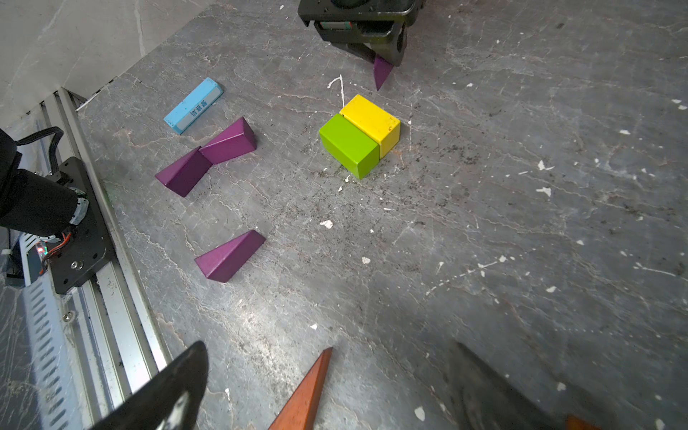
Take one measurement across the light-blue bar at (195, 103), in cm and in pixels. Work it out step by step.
Physical size: about 8.6 cm
Edges: (171, 127), (217, 83)
Size in pixels = sqrt((217 - 171)^2 + (127 - 83)^2) = 64 px
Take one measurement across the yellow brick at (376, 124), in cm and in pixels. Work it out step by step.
Physical size: about 6.4 cm
Edges: (352, 98), (395, 144)
Size in pixels = sqrt((395 - 352)^2 + (144 - 98)^2) = 63 px
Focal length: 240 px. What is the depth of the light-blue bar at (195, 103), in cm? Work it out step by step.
Depth = focal length * physical size / size in pixels = 240 * 8.6 / 64 = 32.2 cm
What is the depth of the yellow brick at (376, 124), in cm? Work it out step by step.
Depth = focal length * physical size / size in pixels = 240 * 6.4 / 63 = 24.4 cm
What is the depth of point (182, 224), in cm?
28.1
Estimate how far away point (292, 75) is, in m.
0.336
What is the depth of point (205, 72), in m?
0.379
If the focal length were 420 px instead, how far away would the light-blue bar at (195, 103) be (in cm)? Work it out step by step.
Depth = focal length * physical size / size in pixels = 420 * 8.6 / 64 = 56.4 cm
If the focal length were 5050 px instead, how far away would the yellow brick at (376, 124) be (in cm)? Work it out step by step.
Depth = focal length * physical size / size in pixels = 5050 * 6.4 / 63 = 513.0 cm
